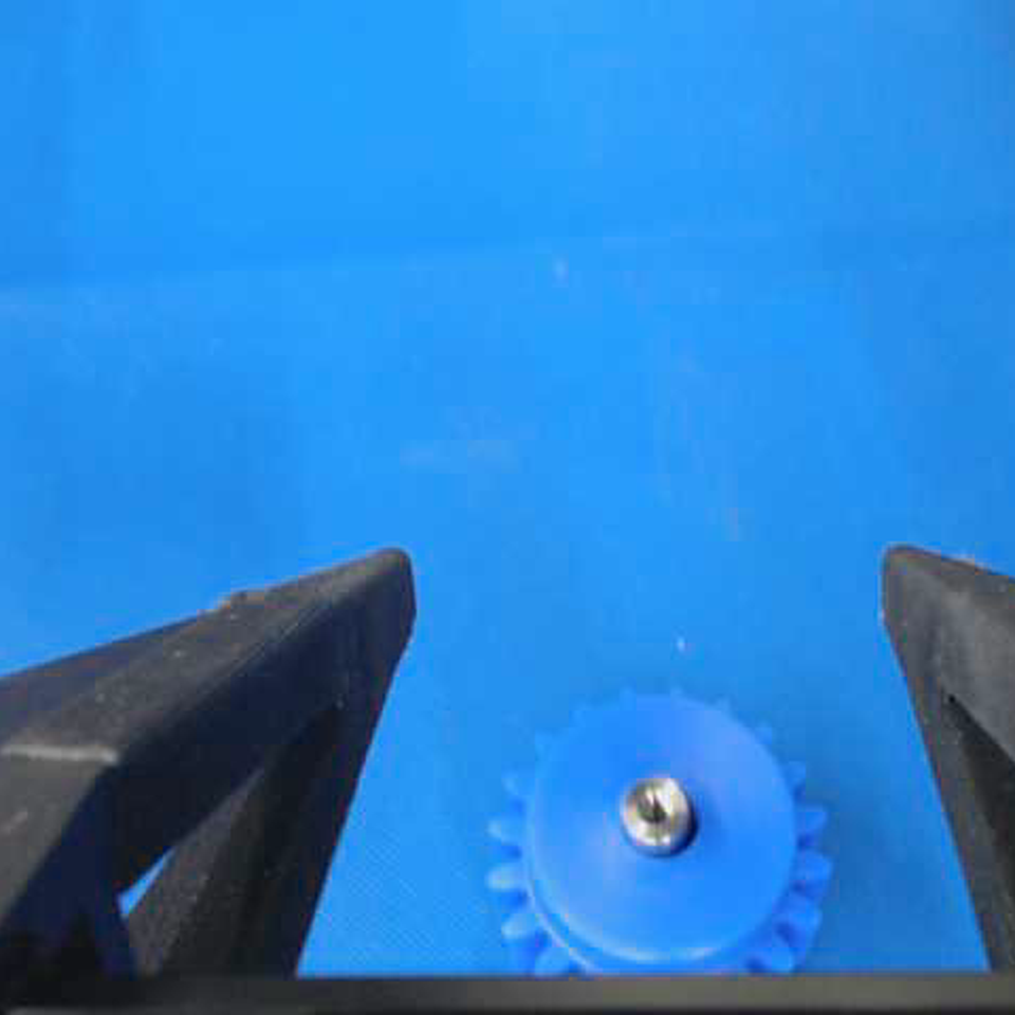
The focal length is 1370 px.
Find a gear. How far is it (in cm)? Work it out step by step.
Location: (610, 868)
Opposite edges: (491, 834), (823, 830)
Apparent size = sqrt((823 - 491)**2 + (834 - 830)**2) = 332 px
Physical size ~ 6.2 cm
Depth = focal length * physical size / apparent size = 1370 * 6.2 / 332 = 25.6 cm
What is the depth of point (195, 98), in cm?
40.9
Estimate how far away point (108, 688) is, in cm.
10.8
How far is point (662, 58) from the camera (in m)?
0.421
